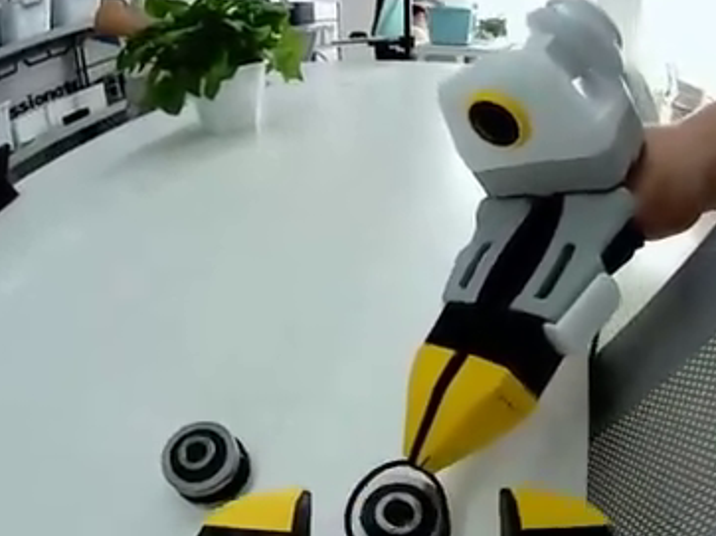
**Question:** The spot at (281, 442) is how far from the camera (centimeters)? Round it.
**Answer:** 21 cm

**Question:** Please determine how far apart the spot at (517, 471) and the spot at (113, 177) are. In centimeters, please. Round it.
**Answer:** 73 cm

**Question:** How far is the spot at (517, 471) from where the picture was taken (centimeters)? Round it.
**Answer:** 18 cm

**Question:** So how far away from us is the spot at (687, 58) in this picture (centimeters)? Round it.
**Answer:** 336 cm

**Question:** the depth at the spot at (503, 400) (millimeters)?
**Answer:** 132 mm

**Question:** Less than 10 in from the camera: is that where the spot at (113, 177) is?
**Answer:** no

